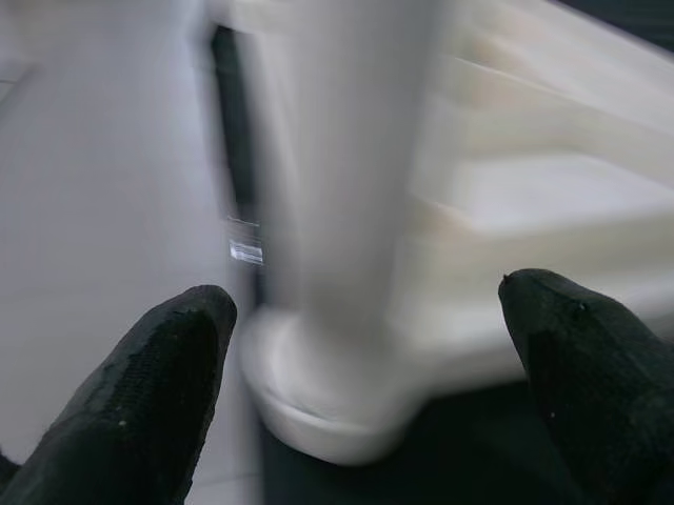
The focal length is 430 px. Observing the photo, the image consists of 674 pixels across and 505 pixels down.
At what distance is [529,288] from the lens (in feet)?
0.292

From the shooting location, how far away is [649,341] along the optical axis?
66mm

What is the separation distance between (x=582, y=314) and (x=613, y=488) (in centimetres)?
2.7

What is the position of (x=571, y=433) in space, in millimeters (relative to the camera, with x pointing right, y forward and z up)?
(38, 69, -30)

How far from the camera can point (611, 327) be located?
0.229 ft

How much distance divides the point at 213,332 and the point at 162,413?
19 millimetres

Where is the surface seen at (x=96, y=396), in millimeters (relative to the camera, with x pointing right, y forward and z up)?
(-36, 63, -21)

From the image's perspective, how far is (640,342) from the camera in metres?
0.066

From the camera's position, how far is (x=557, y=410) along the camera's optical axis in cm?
7.4

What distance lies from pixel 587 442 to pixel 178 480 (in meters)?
0.065

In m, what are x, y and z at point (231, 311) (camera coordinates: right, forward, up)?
(-0.024, 0.095, -0.013)

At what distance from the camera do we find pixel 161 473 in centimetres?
6.5

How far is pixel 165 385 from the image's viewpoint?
0.068 metres

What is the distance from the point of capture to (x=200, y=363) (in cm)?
7.8

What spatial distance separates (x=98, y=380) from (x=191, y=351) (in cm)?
1.5

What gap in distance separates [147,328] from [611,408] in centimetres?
7.5

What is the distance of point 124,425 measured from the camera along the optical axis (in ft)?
0.197
